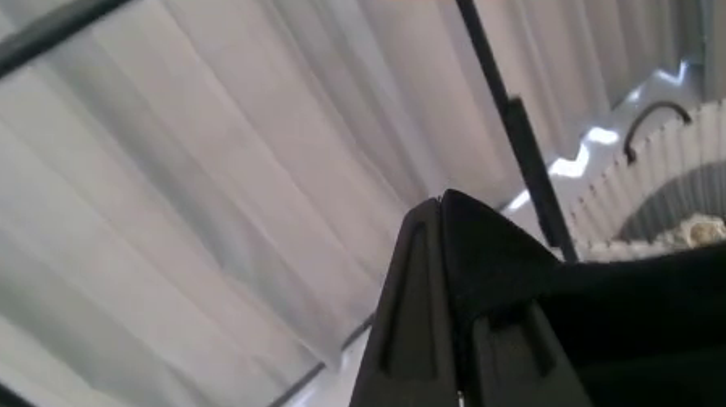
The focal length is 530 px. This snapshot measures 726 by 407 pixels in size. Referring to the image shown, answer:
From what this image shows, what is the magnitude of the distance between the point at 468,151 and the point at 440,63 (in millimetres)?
292

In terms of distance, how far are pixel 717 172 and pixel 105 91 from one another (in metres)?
1.299

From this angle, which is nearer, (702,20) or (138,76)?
(138,76)

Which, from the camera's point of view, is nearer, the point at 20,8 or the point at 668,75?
the point at 20,8

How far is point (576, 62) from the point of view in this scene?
168.9 cm

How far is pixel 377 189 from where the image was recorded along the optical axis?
1.515 metres

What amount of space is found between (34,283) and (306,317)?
0.668m

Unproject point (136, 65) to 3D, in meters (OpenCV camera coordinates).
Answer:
(-0.479, -0.293, 1.161)

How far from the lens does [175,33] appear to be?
1.170 metres

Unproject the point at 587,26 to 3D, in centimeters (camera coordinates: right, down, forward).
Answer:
(72.7, -57.0, 165.6)

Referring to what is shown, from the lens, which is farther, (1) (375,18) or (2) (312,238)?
(2) (312,238)

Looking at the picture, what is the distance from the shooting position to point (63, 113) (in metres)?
1.111

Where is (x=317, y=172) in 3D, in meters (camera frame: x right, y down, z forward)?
(-0.119, -0.084, 1.456)

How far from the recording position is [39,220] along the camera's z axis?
115.8 centimetres

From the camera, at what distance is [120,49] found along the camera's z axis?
1.136m

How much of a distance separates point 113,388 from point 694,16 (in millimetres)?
2022

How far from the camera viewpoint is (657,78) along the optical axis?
75.76 inches

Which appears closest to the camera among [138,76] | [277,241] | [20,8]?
[20,8]

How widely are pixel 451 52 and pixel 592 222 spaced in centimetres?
69.6

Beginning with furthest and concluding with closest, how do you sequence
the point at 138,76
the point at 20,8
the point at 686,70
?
the point at 686,70 → the point at 138,76 → the point at 20,8

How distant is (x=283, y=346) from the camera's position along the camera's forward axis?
1.534 meters

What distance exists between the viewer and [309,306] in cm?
153.3

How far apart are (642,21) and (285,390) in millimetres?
1746
